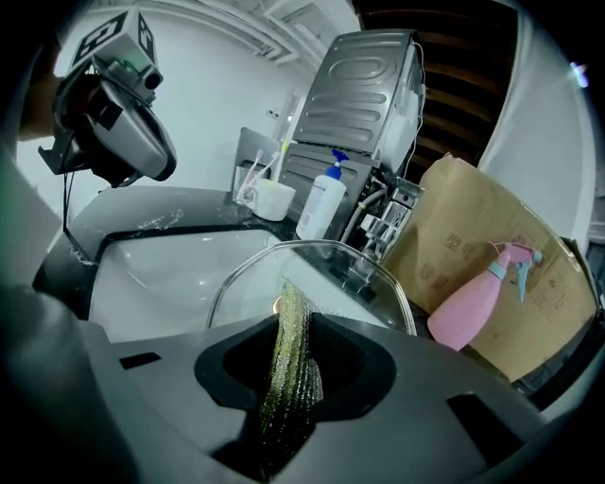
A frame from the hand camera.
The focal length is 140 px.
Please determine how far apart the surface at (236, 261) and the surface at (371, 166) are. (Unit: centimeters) 56.7
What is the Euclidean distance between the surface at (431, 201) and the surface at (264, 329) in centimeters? 32.5
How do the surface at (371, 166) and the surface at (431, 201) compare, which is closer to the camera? surface at (431, 201)
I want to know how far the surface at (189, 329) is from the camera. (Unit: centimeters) 16.2
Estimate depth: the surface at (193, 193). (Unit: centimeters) 34.4
